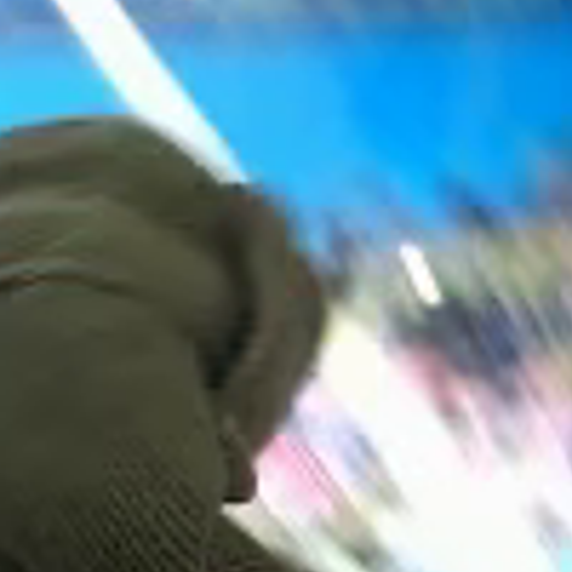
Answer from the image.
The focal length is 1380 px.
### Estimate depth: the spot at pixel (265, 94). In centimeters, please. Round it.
75

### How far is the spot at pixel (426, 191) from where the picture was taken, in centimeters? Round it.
74

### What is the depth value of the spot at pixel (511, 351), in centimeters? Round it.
67

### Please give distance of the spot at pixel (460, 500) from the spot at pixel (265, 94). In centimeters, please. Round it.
27

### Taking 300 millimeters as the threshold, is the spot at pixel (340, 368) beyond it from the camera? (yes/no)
Yes

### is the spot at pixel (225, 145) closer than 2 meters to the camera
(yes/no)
Yes

